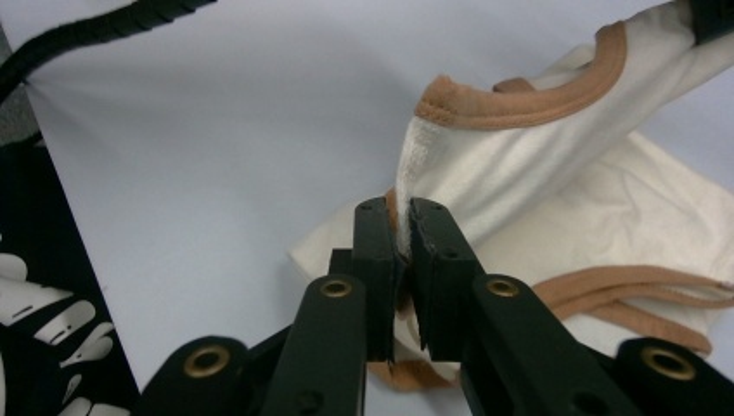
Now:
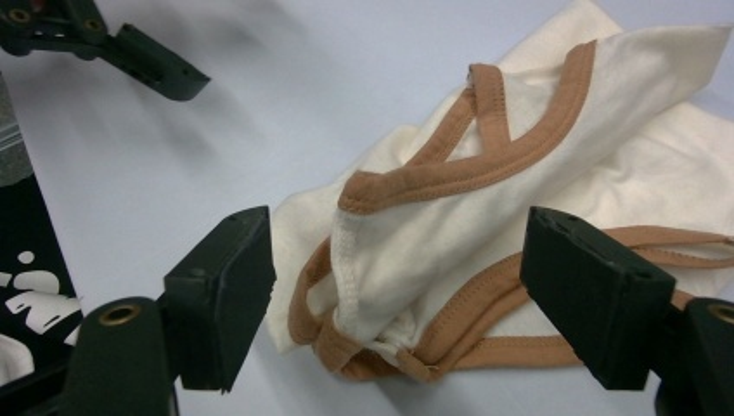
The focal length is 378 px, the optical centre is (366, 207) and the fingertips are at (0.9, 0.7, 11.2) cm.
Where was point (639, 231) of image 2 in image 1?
[647, 269]
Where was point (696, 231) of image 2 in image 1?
[693, 274]
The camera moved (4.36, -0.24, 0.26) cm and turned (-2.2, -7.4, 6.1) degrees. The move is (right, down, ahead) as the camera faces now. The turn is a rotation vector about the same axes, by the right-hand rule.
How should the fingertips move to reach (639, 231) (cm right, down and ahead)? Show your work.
Same point in image 1: (647, 269)
Lens distortion: small
Corrected for the turn = (647, 269) rotated by (2.2, 7.4, -6.1) degrees = (735, 224)
Parallax in x = 735 - 639 = 96 px
Pixels from centre = 735 - 366 = 369 px
Depth = (focal length * move right - pixels from centre * move ahead) / parallax = (378 * 4.36 - 369 * 0.26) / 96 = (1648.08 - 95.94) / 96 = 1552.14 / 96 = 16.2 cm
Right of the camera: about 11.9 cm
Down from the camera: about 1.0 cm
Offset = (right, down, depth) - fingertips = (11.9, 1.0, 16.2) - (0.9, 0.7, 11.2) = (11.0, 0.3, 5.0) cm
Would the fingertips close on that exact spot? no
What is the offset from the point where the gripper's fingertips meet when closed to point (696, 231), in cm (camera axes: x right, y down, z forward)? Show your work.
Same point in image 1: (693, 274)
Lens distortion: small
Corrected for the turn = (693, 274) rotated by (2.2, 7.4, -6.1) degrees = (793, 225)
Parallax in x = 793 - 696 = 97 px
Pixels from centre = 793 - 366 = 427 px
Depth = (focal length * move right - pixels from centre * move ahead) / parallax = (378 * 4.36 - 427 * 0.26) / 97 = (1648.08 - 111.02) / 97 = 1537.06 / 97 = 15.8 cm
Right of the camera: about 14.0 cm
Down from the camera: about 1.0 cm
Offset = (right, down, depth) - fingertips = (14.0, 1.0, 15.8) - (0.9, 0.7, 11.2) = (13.1, 0.3, 4.6) cm
Would the fingertips close on that exact spot? no
